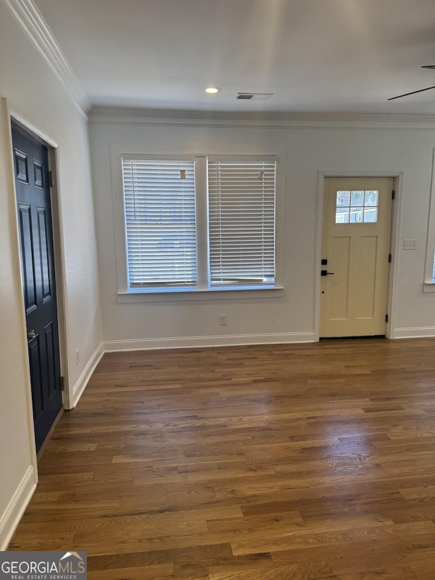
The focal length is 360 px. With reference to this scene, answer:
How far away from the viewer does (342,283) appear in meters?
4.68

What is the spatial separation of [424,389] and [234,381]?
1.76 m

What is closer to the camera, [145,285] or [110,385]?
[110,385]

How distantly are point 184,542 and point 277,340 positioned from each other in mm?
3131

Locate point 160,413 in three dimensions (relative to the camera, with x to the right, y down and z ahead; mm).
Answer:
(-466, 1005, 2922)

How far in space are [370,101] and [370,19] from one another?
1741 mm

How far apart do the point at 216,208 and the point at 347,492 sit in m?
3.20

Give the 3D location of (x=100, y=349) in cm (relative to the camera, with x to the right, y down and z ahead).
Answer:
(-137, 69, 420)

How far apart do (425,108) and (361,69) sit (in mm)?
1618

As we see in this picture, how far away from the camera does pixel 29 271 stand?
2248 millimetres

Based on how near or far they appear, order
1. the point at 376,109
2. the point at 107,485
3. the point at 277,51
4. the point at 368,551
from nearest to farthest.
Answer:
the point at 368,551, the point at 107,485, the point at 277,51, the point at 376,109

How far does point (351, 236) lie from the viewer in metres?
4.59

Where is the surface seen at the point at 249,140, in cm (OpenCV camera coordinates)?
(37, -176, 423)

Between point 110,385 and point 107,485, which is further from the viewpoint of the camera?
point 110,385

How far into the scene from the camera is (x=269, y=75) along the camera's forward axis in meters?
3.06

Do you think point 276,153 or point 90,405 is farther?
point 276,153

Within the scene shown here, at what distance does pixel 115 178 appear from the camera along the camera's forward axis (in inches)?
162

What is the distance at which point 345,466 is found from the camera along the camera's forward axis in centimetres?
225

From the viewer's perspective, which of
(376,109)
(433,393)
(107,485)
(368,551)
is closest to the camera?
(368,551)

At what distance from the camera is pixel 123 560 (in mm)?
1620

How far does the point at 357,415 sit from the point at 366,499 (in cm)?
97

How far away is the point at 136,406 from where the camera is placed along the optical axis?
120 inches

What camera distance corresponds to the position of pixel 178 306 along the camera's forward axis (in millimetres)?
4426
